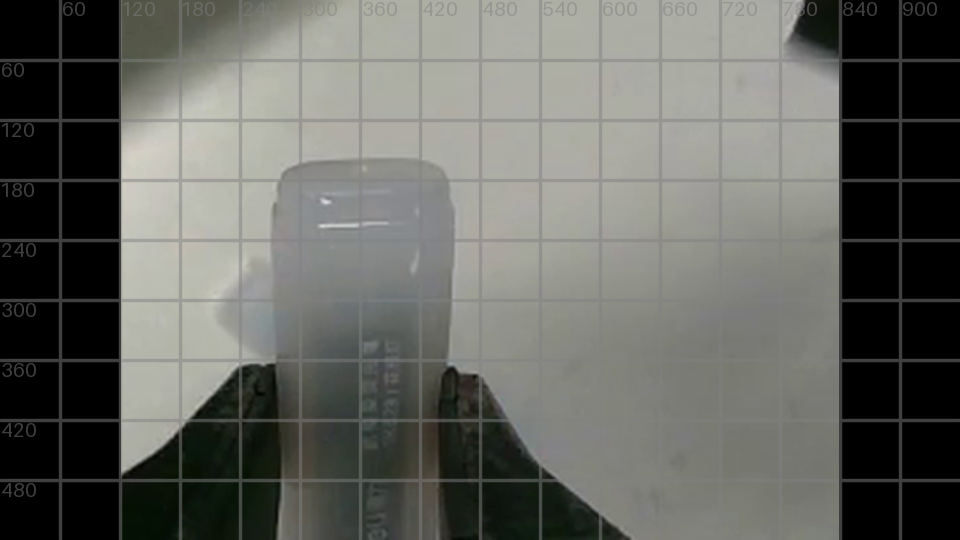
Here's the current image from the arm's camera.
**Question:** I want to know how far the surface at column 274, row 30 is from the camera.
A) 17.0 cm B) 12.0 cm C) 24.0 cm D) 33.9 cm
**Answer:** D

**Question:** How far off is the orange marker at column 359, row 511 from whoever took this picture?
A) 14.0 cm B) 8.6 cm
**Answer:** A

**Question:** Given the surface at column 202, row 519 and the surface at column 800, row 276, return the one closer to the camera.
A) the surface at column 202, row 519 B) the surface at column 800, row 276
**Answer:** A

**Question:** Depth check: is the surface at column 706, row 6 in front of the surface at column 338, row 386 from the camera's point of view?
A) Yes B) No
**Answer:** B

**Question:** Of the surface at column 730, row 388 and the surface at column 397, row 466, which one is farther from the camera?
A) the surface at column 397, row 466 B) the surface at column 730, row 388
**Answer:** B

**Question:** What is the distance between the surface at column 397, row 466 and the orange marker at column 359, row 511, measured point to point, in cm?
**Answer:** 0.8 cm

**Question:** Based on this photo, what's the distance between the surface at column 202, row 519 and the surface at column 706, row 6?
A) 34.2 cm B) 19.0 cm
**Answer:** A

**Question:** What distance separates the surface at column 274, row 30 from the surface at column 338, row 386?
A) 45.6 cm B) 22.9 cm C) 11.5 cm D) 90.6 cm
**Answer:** B

